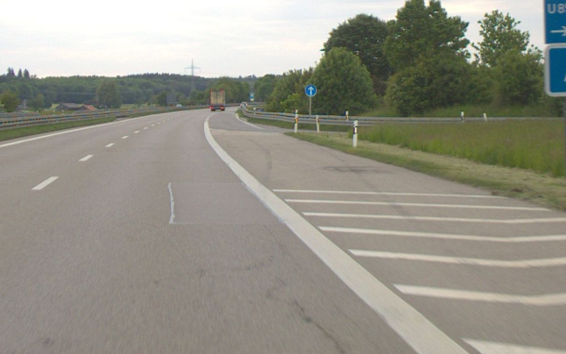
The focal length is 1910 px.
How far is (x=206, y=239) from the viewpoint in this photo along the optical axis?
68.4 ft

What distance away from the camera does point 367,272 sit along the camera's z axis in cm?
1713

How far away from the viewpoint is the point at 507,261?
60.2ft

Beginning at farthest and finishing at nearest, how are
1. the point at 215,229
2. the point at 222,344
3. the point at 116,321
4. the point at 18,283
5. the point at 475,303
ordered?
the point at 215,229 → the point at 18,283 → the point at 475,303 → the point at 116,321 → the point at 222,344

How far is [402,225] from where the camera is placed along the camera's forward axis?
23532mm

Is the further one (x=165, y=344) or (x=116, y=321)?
(x=116, y=321)

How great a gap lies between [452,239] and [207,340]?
30.9 feet

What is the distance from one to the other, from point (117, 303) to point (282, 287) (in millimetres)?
1802

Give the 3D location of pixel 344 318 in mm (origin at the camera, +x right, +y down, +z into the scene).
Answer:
(436, 989, 13554)

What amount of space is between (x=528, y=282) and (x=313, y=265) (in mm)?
2388

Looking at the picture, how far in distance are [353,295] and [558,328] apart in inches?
92.8

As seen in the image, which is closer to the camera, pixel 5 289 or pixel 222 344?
pixel 222 344

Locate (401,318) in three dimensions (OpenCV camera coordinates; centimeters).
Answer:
(83, 98, 1349)

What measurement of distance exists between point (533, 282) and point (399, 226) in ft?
23.0

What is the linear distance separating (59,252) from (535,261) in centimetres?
463

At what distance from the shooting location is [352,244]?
65.8 ft

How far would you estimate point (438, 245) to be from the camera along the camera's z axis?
20.2 m

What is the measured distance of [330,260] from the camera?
724 inches

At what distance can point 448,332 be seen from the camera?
12.7 meters

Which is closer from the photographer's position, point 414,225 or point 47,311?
point 47,311

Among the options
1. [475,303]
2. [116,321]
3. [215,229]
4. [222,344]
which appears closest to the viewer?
[222,344]

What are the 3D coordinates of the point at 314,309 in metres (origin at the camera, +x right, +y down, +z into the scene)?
(0.23, 0.97, 14.05)

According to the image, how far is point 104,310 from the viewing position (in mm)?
13807
